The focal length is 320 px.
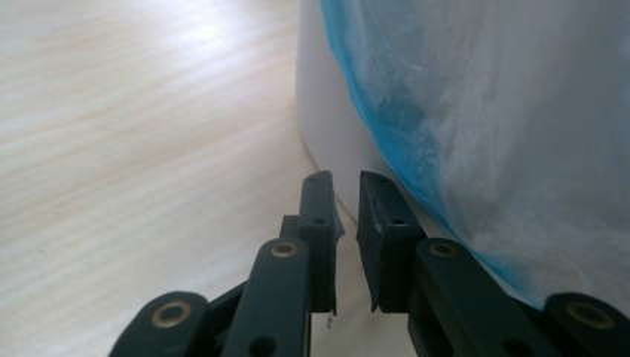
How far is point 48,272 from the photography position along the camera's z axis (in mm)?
121

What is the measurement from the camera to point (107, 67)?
0.571 ft

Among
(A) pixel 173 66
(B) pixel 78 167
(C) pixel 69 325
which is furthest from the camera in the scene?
(A) pixel 173 66

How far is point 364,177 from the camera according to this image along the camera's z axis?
102 millimetres

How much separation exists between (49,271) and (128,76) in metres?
0.104

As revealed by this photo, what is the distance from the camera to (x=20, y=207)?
13.2cm

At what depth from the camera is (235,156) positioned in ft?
0.513

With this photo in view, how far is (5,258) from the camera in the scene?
12.2cm

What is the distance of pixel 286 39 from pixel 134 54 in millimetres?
88

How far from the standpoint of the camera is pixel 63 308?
0.380 ft

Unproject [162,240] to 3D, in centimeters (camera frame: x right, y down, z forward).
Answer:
(-6.3, 2.5, 13.2)

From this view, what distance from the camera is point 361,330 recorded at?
124 mm

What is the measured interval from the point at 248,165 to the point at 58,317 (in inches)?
3.59

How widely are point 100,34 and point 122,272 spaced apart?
14.3 cm

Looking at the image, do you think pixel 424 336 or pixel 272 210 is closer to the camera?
pixel 424 336

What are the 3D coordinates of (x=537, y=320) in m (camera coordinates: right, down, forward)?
(0.042, 0.027, 0.061)

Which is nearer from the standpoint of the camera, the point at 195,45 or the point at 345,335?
the point at 345,335

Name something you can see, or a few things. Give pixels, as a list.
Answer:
- blue-edged film (461, 127)
